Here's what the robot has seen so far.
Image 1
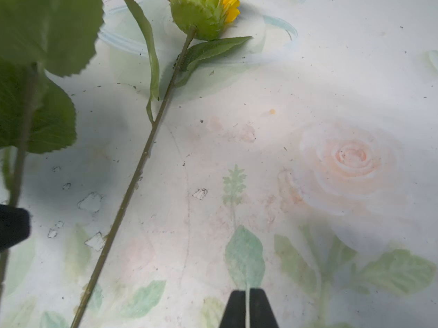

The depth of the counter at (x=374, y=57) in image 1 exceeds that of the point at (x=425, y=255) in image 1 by 86 mm.
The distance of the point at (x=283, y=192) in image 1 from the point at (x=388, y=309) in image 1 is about 107 mm.
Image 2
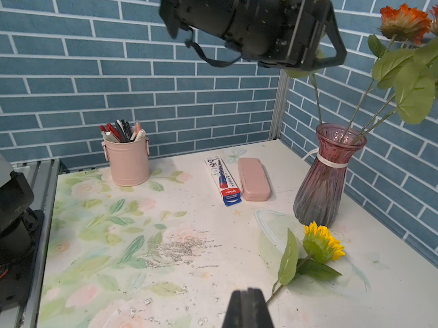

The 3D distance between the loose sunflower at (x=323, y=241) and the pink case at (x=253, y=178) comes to 250 mm.
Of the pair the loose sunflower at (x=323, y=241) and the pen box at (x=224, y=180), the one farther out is the pen box.
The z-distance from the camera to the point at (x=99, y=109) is 665 mm.
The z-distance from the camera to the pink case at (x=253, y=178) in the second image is 637 mm.
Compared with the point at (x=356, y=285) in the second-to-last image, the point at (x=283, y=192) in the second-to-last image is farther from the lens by 37 mm.
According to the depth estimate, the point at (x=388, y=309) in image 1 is 154 mm from the camera.
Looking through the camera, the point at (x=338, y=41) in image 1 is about 265 mm away.
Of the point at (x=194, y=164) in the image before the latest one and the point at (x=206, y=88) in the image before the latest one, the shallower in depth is the point at (x=194, y=164) in the image before the latest one.
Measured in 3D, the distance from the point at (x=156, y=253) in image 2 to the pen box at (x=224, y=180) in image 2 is 253 mm.
